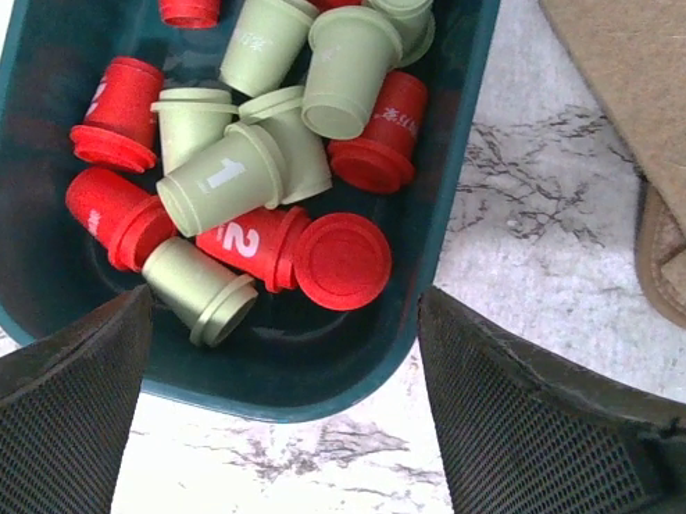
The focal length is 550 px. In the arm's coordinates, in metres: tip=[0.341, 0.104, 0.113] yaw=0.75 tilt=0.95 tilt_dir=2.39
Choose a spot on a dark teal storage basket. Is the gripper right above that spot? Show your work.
Dark teal storage basket: pixel (299, 361)
Spot straight below the gripper: (299, 294)
Offset right in the picture ≈ 0.002 m
Offset up in the picture ≈ -0.028 m
Picture right, in the arm's axes = (cos(yaw), sin(yaw)) = (cos(0.75), sin(0.75)) = (0.732, 0.682)
Picture up, in the arm's axes = (-sin(yaw), cos(yaw)) = (-0.682, 0.732)
Move = offset right · picture right + offset up · picture up = 0.002 · (0.732, 0.682) + (-0.028) · (-0.682, 0.732) = (0.021, -0.019) m
New position = tip + move = (0.341, 0.104) + (0.021, -0.019) = (0.362, 0.085) m
Length of the move = √(0.021² + (-0.019)²) = 0.028 m
Lined up (within 0.02 m)? 0.028 ≥ 0.02, so no
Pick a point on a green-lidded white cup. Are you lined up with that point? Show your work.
Green-lidded white cup: pixel (203, 292)
Spot straight below the gripper: (299, 294)
Offset right in the picture ≈ -0.036 m
Offset up in the picture ≈ 0.001 m
Picture right, in the arm's axes = (cos(yaw), sin(yaw)) = (cos(0.75), sin(0.75)) = (0.732, 0.682)
Picture up, in the arm's axes = (-sin(yaw), cos(yaw)) = (-0.682, 0.732)
Move = offset right · picture right + offset up · picture up = -0.036 · (0.732, 0.682) + 0.001 · (-0.682, 0.732) = (-0.027, -0.024) m
New position = tip + move = (0.341, 0.104) + (-0.027, -0.024) = (0.314, 0.080) m
Length of the move = √((-0.027)² + (-0.024)²) = 0.036 m
Lined up (within 0.02 m)? 0.036 ≥ 0.02, so no
